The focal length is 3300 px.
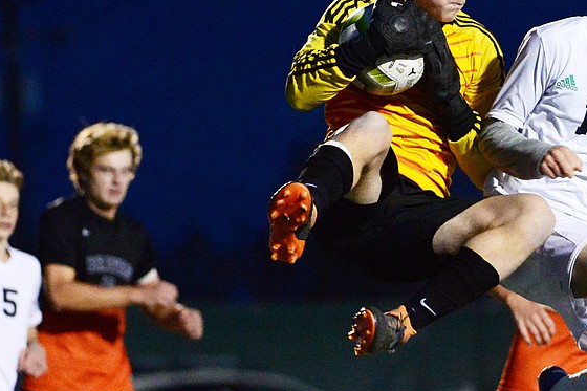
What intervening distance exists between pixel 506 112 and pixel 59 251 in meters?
4.34

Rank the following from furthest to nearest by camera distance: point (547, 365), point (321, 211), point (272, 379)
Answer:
point (272, 379) > point (547, 365) > point (321, 211)

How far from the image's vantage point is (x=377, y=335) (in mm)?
10334

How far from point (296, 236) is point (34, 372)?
4.40 meters

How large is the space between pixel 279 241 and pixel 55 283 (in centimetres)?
480

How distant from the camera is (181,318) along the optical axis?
15.4 metres

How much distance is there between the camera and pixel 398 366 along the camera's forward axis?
1720 inches

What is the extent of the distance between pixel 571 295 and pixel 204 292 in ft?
207

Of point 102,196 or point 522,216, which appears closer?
point 522,216

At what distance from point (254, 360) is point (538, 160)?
3401cm

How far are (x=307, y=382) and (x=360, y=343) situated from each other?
34007mm

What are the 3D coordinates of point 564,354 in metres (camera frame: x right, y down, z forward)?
(1.15, 0.68, 13.98)

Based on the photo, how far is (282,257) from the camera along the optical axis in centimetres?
1079

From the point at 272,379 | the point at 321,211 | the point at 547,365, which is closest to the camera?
the point at 321,211

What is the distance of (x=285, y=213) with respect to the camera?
10.6m

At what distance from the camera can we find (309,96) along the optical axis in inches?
452

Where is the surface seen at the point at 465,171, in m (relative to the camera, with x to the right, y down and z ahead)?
(0.65, -0.09, 12.37)

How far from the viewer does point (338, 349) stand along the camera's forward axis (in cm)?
4444

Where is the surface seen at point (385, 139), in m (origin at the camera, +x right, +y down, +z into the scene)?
(0.32, -0.19, 11.44)

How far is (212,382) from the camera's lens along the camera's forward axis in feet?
119

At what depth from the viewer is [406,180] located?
11.7 metres

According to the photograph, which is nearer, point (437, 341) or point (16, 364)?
point (16, 364)

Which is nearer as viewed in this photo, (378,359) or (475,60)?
(475,60)
